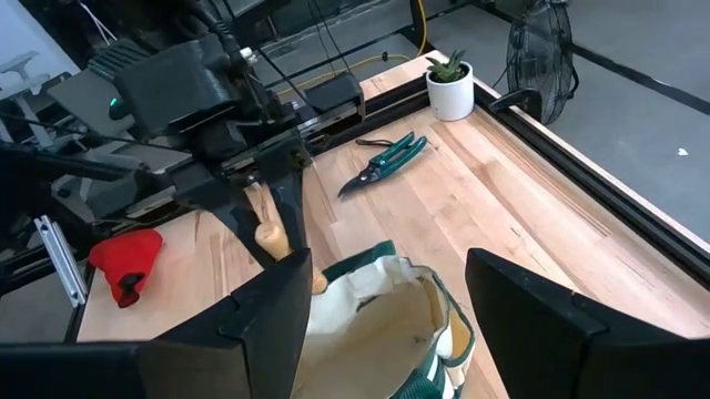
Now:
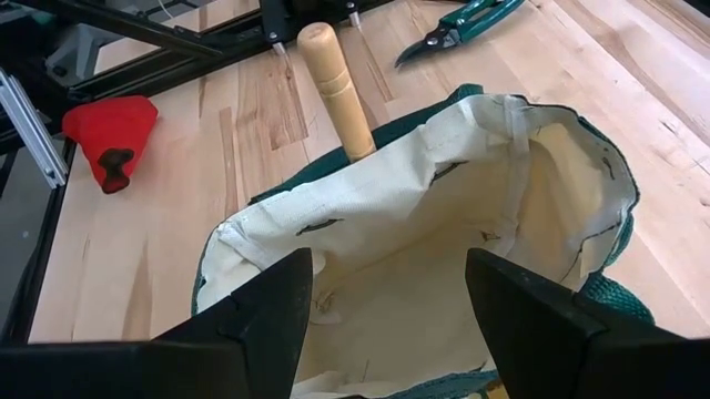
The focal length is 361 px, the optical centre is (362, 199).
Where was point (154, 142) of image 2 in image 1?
[159, 263]
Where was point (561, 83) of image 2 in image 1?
[449, 203]
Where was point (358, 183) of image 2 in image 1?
hidden
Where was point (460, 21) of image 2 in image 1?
[382, 162]
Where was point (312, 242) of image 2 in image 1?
hidden
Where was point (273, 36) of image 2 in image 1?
[251, 178]
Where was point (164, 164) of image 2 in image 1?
[167, 281]
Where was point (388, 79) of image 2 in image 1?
[334, 206]
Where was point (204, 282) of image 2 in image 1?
hidden
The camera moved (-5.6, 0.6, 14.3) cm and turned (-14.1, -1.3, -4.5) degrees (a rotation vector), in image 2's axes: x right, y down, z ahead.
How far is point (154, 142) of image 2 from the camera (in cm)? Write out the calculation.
In image 1: (159, 263)
Lens distortion: small
Corrected for the turn = (159, 263) rotated by (14.1, 1.3, 4.5) degrees = (170, 158)
Disparity in x = 170 - 154 = 16 px
Pixels from centre = 170 - 362 = -192 px
Depth = (focal length · move right - pixels from centre · move ahead) / disparity = (361 · (-5.6) - (-192) · 14.3) / 16 = (-2021.6 - (-2745.6)) / 16 = 724 / 16 = 45.2 cm
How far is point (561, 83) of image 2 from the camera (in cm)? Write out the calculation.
In image 1: (449, 203)
Lens distortion: small
Corrected for the turn = (449, 203) rotated by (14.1, 1.3, 4.5) degrees = (463, 120)
Disparity in x = 463 - 561 = -98 px
Pixels from centre = 463 - 362 = 101 px
Depth = (focal length · move right - pixels from centre · move ahead) / disparity = (361 · (-5.6) - 101 · 14.3) / (-98) = (-2021.6 - 1444.3) / (-98) = -3465.9 / (-98) = 35.4 cm
